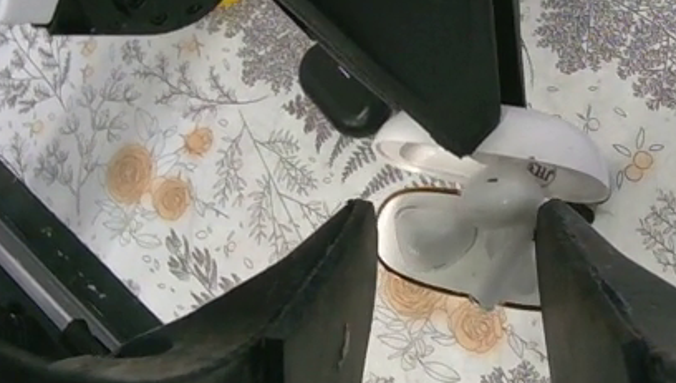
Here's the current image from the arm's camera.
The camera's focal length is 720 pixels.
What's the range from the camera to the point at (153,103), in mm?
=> 500
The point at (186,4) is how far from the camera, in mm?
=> 284
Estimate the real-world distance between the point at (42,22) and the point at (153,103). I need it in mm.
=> 239
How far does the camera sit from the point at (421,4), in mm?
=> 155
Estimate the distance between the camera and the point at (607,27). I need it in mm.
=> 358
